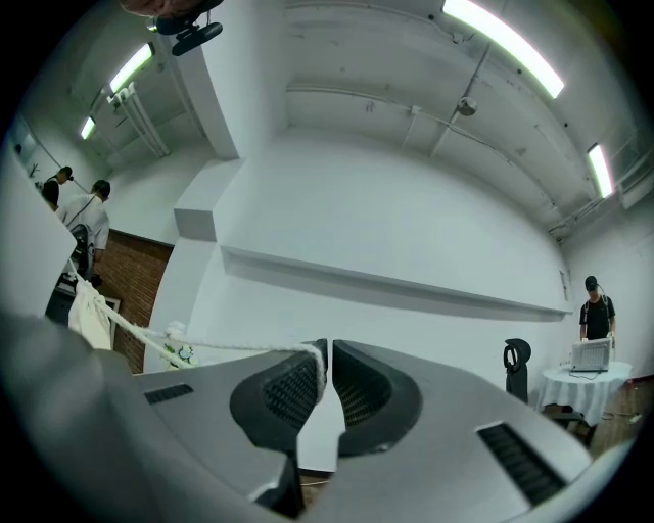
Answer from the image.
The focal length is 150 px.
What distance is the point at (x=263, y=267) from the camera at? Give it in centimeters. Its depth is about 104.5 cm.
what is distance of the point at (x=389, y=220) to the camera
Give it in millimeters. That's 1052 mm.
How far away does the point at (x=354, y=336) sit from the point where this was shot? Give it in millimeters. It's roughly 918 mm from the lens.
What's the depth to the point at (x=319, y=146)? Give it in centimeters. Looks like 133.5 cm.
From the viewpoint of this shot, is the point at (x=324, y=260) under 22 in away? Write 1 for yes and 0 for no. 0
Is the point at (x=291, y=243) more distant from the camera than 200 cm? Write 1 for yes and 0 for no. 0
